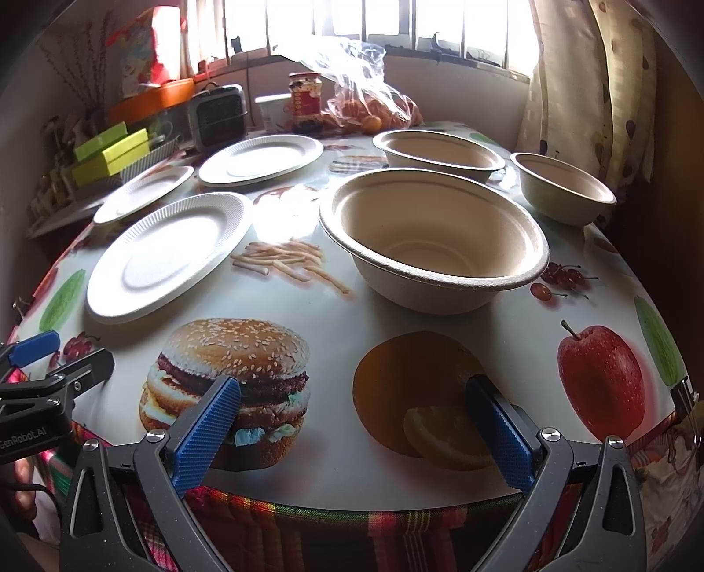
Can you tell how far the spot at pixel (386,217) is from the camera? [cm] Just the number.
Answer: 18.0
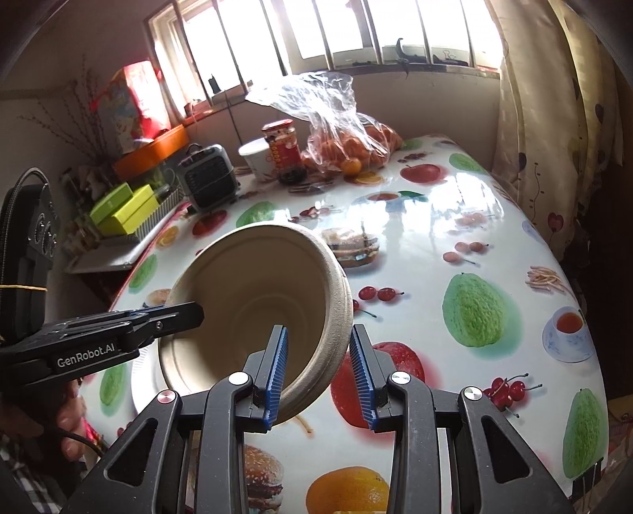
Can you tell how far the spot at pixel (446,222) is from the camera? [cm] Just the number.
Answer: 30.5
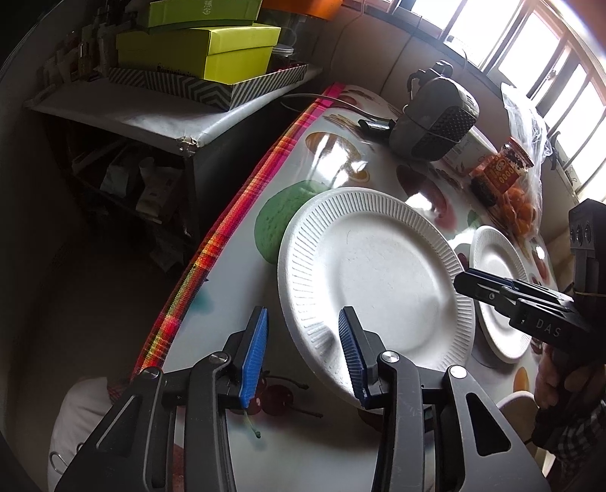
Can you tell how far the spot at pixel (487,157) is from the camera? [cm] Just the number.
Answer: 28.3
